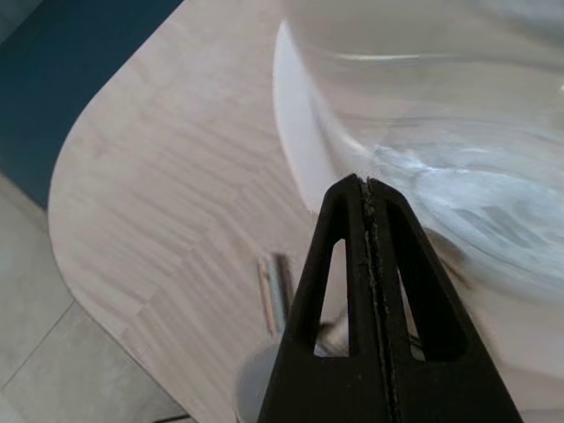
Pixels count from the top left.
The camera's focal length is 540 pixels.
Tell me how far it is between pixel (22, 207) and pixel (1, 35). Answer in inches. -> 22.7 inches.
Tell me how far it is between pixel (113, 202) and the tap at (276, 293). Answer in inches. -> 6.8 inches.
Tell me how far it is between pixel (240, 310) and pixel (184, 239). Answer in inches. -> 3.1 inches.
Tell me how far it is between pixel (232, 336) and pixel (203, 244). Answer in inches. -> 3.1 inches.
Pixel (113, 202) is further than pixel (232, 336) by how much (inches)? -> 2.8 inches.
